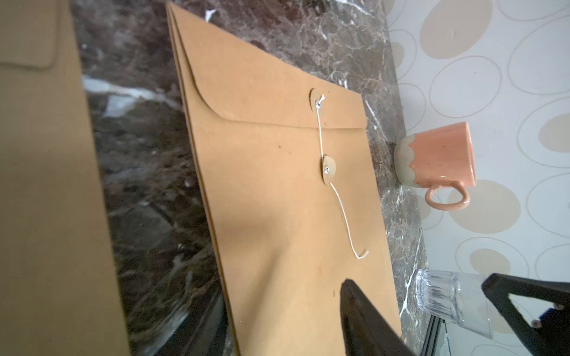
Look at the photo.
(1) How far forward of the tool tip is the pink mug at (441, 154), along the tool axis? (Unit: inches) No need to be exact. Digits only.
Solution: 8
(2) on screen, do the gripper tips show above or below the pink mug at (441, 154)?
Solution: below
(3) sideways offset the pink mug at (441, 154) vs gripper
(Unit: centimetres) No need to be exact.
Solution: 23 right
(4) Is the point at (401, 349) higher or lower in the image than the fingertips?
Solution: lower
